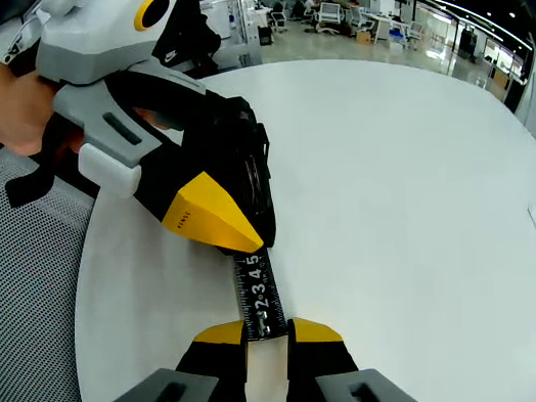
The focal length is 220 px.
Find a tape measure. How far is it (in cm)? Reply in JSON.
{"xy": [264, 320], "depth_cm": 10.8}
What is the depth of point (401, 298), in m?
0.12
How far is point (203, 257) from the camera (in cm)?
16.0
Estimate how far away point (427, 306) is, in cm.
11.6
